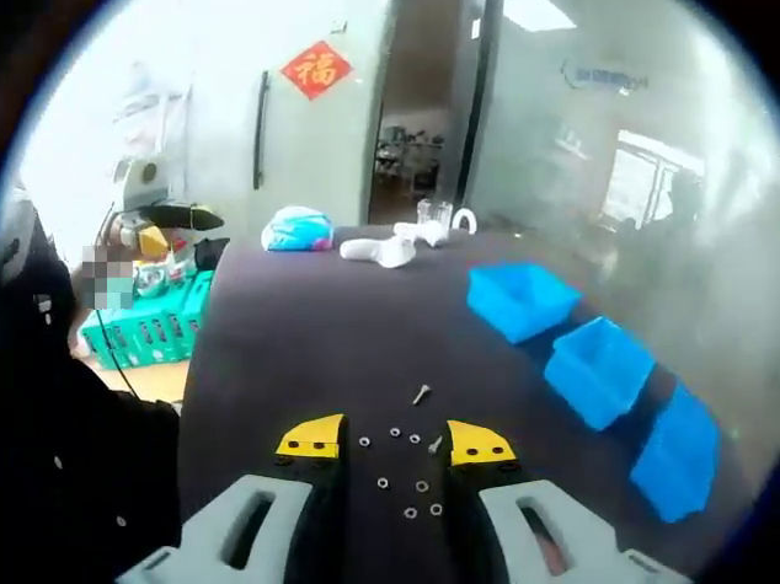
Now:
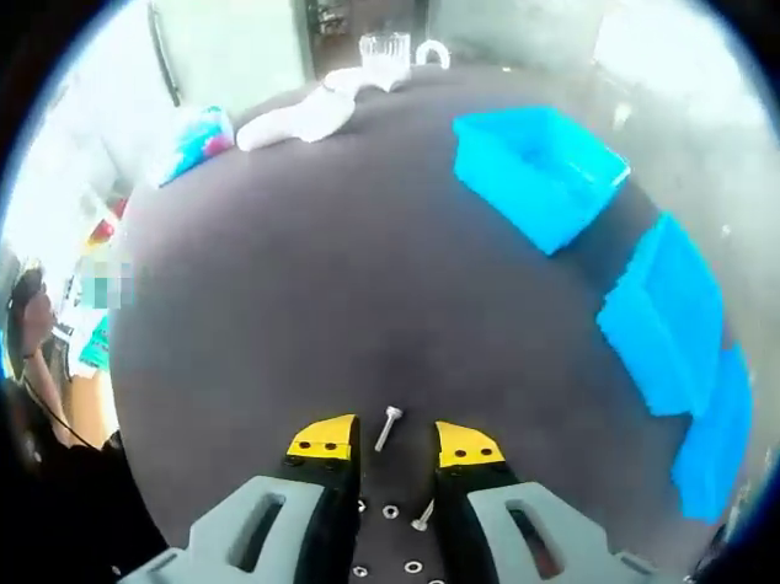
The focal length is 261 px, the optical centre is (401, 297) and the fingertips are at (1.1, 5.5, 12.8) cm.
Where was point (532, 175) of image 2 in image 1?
[512, 302]
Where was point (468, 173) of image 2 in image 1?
[474, 302]
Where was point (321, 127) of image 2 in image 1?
[394, 260]
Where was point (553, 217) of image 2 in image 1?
[520, 323]
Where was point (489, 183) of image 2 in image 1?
[486, 307]
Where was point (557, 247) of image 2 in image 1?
[521, 340]
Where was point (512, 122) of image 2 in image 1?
[504, 273]
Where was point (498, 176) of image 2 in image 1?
[490, 301]
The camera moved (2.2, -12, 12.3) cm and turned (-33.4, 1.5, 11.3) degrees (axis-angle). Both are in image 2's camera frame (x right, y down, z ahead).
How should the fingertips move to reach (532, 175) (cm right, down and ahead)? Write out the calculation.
In image 1: (512, 302)
Lens distortion: too large to triangulate
Depth ≈ 14.1 cm
Right of the camera ≈ 8.5 cm
Down from the camera ≈ -8.0 cm
From the fingertips = (right, down, depth) - fingertips = (8.5, -8.0, 14.1) - (1.1, 5.5, 12.8) = (7.4, -13.5, 1.3) cm
Would the fingertips close on that exact spot? no
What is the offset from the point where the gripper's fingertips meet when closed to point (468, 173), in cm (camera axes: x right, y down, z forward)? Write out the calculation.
In image 1: (474, 302)
Lens distortion: too large to triangulate
Depth ≈ 19.1 cm
Right of the camera ≈ 5.4 cm
Down from the camera ≈ -10.1 cm
From the fingertips = (right, down, depth) - fingertips = (5.4, -10.1, 19.1) - (1.1, 5.5, 12.8) = (4.3, -15.6, 6.3) cm
Would the fingertips close on that exact spot? no
